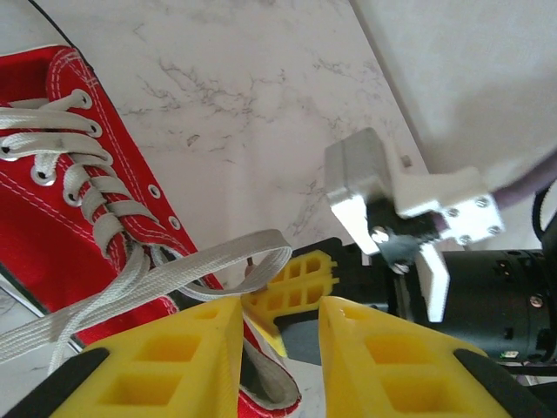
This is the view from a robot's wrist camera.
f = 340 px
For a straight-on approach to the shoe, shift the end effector 3.1 inches left and 0.3 inches up.
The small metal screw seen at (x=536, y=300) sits 5.9 inches from the camera.
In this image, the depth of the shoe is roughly 5.3 inches.
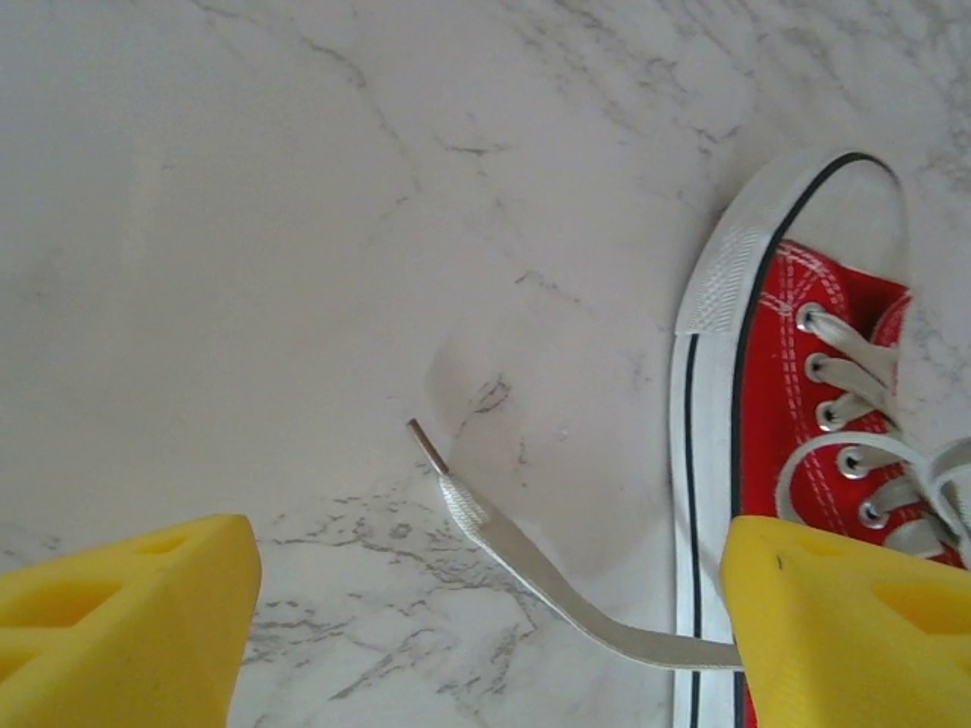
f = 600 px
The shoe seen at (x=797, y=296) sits 7.4 inches from the camera.
